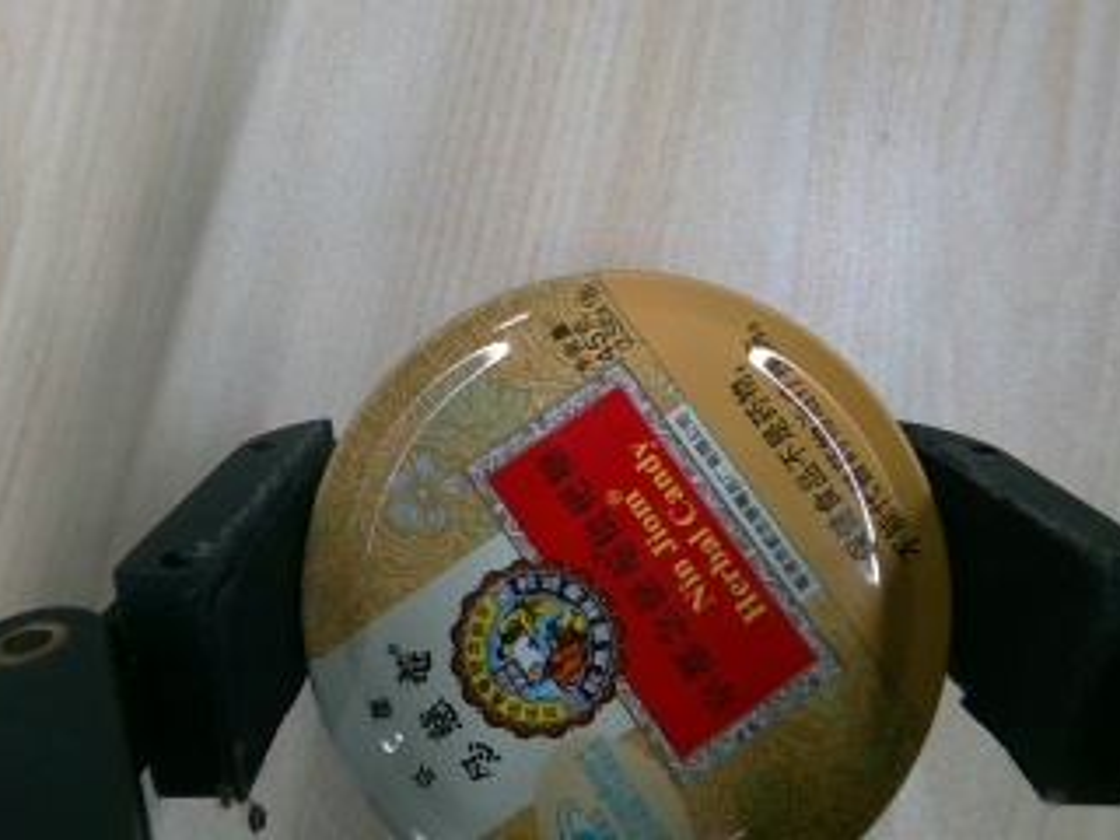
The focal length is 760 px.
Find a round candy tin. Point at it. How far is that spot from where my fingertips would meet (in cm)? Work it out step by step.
Where the fingertips would meet: at (607, 470), depth ≈ 11.4 cm
Round candy tin: at (628, 586), depth ≈ 7.4 cm
Ahead = object depth - fingertip depth = 7.4 - 11.4 = -4.0 cm
Right of the fingertips ≈ -0.1 cm
Down from the fingertips ≈ 0.9 cm
Straight-line distance = √(ahead² + right² + down²) = √((-4.0)² + (-0.1)² + 0.9²) = 4.1 cm
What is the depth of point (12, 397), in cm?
11.0
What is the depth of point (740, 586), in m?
0.074
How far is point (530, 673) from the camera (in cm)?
7.4
